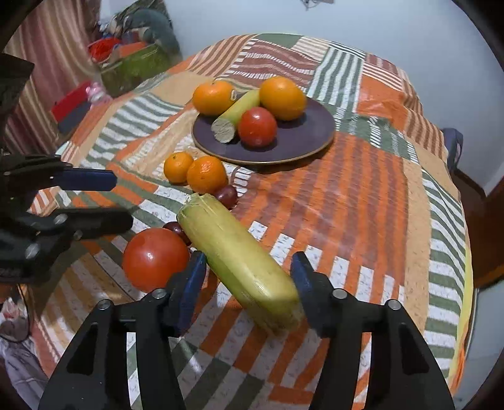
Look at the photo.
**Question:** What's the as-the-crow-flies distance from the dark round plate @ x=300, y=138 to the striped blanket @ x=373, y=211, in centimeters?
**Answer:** 12.4 centimeters

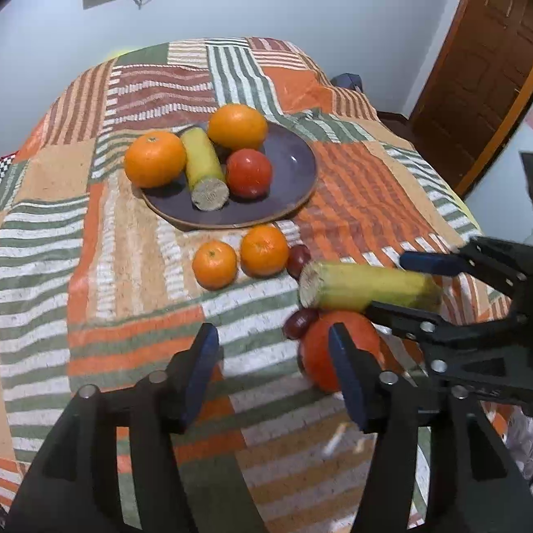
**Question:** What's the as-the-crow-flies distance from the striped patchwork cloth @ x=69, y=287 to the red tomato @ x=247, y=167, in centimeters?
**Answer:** 19.5 centimeters

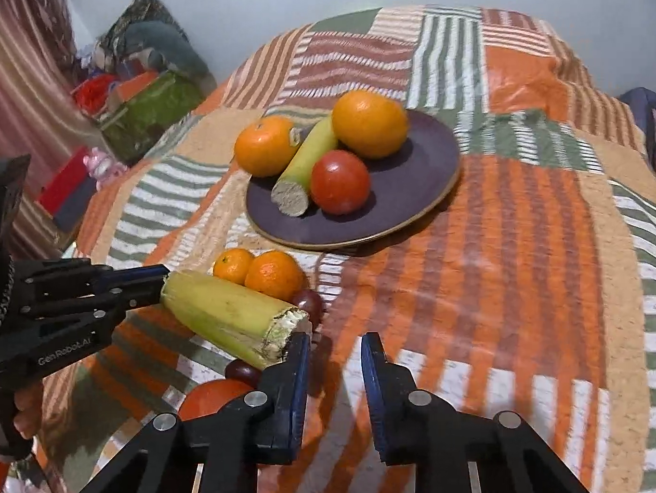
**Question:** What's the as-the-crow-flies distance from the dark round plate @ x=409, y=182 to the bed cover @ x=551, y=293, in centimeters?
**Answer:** 13.5 centimeters

